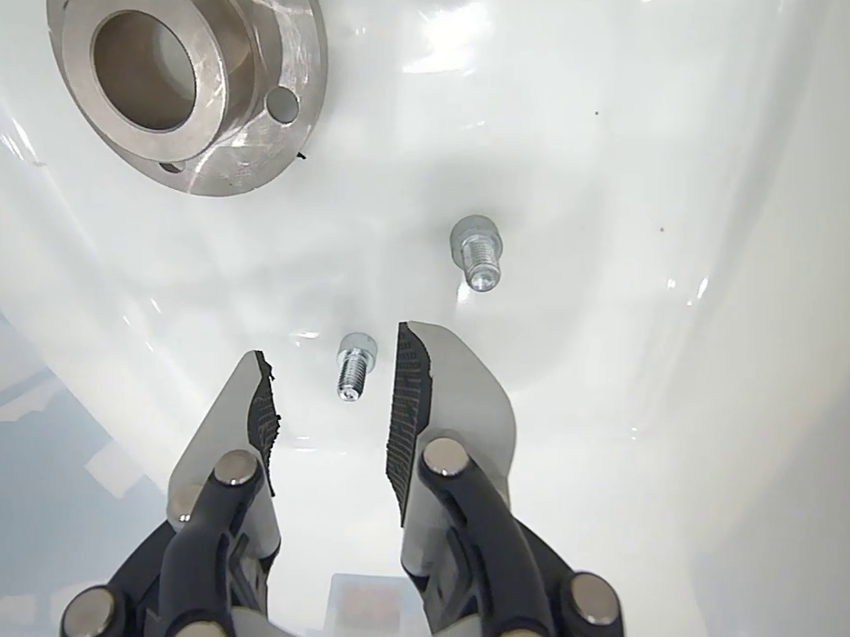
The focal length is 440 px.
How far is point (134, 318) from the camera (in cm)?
14.7
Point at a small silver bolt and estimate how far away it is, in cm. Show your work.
Location: (359, 365)
Edge pixels: (350, 402), (360, 333)
Apparent size = √((360 − 350)² + (402 − 333)²) = 70 px
True size ≈ 2.3 cm
Distance from the camera = focal length × true size ÷ apparent size = 440 × 2.3 ÷ 70 = 14.5 cm
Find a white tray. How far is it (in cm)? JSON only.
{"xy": [669, 353], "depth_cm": 12.9}
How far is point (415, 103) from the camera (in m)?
0.09
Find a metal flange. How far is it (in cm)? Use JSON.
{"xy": [186, 43], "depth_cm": 6.9}
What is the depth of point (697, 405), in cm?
14.3
